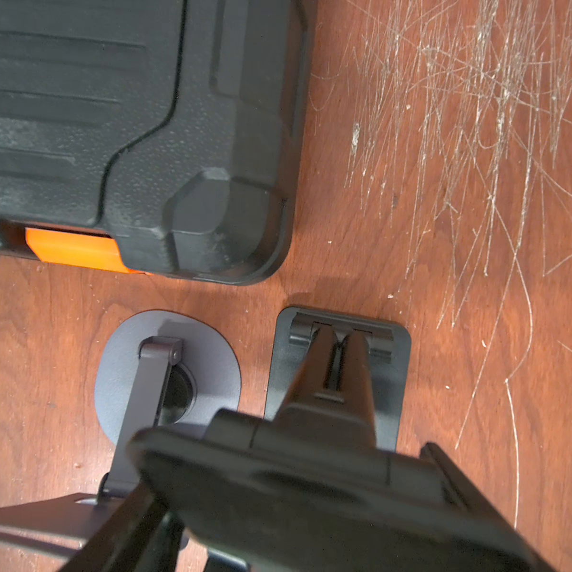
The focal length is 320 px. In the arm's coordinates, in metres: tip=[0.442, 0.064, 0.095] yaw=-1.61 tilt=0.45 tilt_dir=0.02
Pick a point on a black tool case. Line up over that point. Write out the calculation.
Black tool case: at (113, 117)
Going straight down, the gripper lands at: (312, 376)
Error right in the picture ≈ -0.063 m
Error up in the picture ≈ 0.098 m
Picture right, in the arm's axes = (cos(yaw), sin(yaw)) = (cos(-1.61), sin(-1.61)) = (-0.039, -0.999)
Picture up, in the arm's axes = (-sin(yaw), cos(yaw)) = (0.999, -0.039)
Move = error right * picture right + error up * picture up = -0.063 * (-0.039, -0.999) + 0.098 * (0.999, -0.039) = (0.100, 0.059) m
Goal = tip + move = (0.442, 0.064) + (0.100, 0.059) = (0.542, 0.123) m
Length of the move = sqrt(0.100^2 + 0.059^2) = 0.116 m
Lined up before moving (within 0.02 m)? 0.116 >= 0.02, so no
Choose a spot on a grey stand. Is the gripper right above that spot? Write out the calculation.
Grey stand: at (167, 356)
Going straight down, the gripper lands at: (312, 376)
Error right in the picture ≈ -0.076 m
Error up in the picture ≈ 0.012 m
Picture right, in the arm's axes = (cos(yaw), sin(yaw)) = (cos(-1.61), sin(-1.61)) = (-0.039, -0.999)
Picture up, in the arm's axes = (-sin(yaw), cos(yaw)) = (0.999, -0.039)
Move = error right * picture right + error up * picture up = -0.076 * (-0.039, -0.999) + 0.012 * (0.999, -0.039) = (0.015, 0.075) m
Goal = tip + move = (0.442, 0.064) + (0.015, 0.075) = (0.457, 0.139) m
Length of the move = sqrt(0.015^2 + 0.075^2) = 0.076 m
Lined up (within 0.02 m)? 0.076 >= 0.02, so no
